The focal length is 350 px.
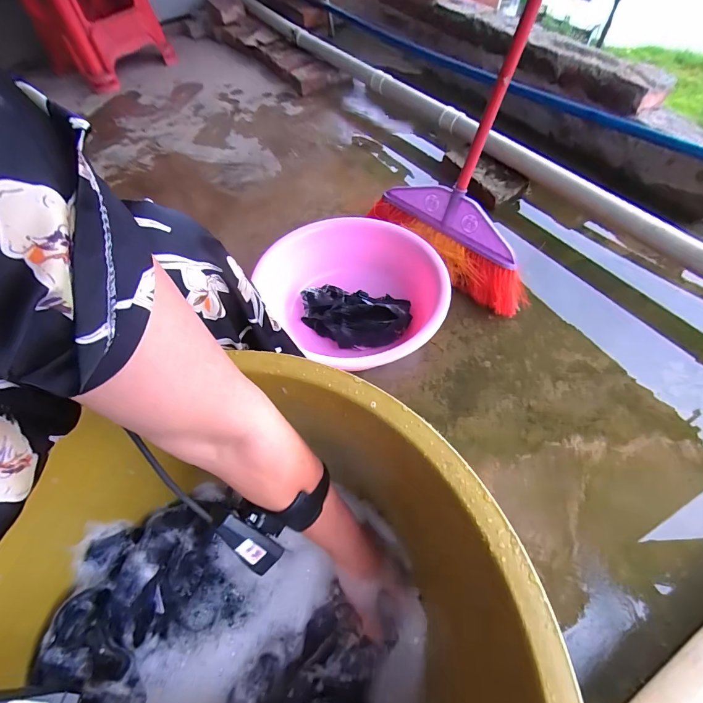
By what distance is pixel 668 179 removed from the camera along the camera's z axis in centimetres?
80.9

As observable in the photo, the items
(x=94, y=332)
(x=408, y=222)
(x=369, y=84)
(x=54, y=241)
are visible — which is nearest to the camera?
(x=54, y=241)

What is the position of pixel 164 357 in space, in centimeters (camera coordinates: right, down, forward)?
(-10.4, 0.3, 19.6)

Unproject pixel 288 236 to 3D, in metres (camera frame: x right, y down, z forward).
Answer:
(-0.123, -0.225, 0.694)

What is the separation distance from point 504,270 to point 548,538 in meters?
0.46

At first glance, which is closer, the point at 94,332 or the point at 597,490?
the point at 94,332

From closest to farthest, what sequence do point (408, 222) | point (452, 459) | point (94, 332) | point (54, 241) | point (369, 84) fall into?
point (54, 241) → point (94, 332) → point (452, 459) → point (408, 222) → point (369, 84)

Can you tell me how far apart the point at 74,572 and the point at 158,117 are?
4.538 feet

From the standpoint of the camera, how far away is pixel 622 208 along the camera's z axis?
70.4cm

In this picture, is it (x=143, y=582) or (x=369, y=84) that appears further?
(x=369, y=84)

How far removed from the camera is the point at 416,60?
122.0 centimetres

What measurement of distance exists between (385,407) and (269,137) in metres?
1.13

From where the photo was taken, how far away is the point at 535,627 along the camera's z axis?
0.688ft

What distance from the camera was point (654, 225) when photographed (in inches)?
26.44

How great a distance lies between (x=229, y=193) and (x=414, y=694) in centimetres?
107.2

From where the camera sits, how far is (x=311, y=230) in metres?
0.72

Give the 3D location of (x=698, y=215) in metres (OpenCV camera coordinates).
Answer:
(0.814, -0.320, 0.828)

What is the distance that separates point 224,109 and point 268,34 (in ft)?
1.23

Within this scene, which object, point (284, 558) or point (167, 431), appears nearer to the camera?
point (167, 431)

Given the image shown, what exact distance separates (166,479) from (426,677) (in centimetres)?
36.2

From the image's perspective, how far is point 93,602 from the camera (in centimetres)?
37.1

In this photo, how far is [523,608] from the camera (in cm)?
21.4

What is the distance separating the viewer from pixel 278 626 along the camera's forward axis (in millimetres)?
409
